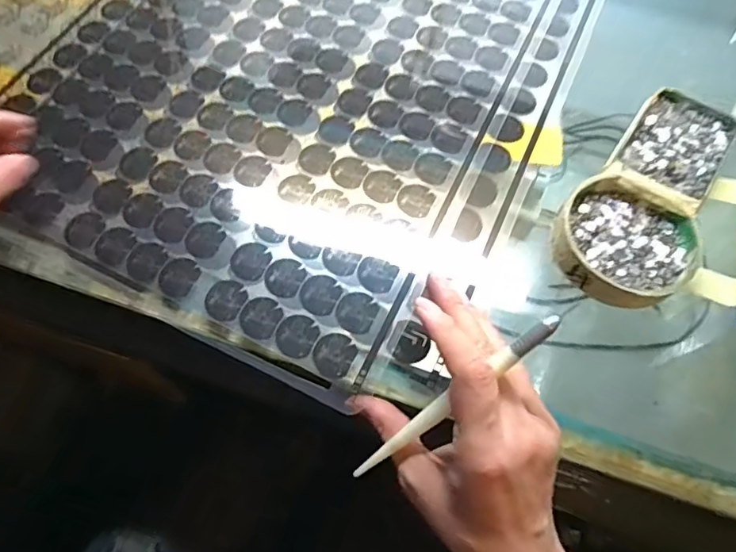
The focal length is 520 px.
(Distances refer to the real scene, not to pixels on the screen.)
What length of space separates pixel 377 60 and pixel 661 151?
21.2cm

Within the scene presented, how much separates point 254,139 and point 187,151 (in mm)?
48

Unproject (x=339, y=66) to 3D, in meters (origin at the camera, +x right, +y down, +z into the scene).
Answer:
(-0.023, -0.161, 0.397)

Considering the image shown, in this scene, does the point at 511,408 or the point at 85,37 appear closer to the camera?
the point at 511,408

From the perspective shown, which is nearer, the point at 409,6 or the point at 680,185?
the point at 680,185

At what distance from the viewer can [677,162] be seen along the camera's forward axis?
0.365m

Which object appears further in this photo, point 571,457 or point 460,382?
point 571,457

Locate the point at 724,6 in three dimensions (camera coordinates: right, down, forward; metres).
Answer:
(0.426, -0.324, 0.655)

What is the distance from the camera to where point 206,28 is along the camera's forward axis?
16.03 inches

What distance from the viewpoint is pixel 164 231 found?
1.074 feet

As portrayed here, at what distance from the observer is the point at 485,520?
0.814ft

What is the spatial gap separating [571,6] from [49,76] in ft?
1.388

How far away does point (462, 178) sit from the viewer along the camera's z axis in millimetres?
357

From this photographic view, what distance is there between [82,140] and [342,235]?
0.659ft

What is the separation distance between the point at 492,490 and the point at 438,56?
1.040 feet

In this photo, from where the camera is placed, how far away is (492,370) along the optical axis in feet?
0.792

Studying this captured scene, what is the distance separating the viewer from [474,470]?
23.7cm

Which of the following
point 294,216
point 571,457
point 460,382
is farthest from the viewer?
point 294,216

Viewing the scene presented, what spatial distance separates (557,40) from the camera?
0.423m

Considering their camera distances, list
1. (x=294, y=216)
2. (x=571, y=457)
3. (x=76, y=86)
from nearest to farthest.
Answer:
(x=571, y=457) → (x=294, y=216) → (x=76, y=86)

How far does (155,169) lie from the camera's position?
34.6cm

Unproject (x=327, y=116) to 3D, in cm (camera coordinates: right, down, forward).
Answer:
(-3.0, -11.6, 37.4)

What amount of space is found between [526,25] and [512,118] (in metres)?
0.101
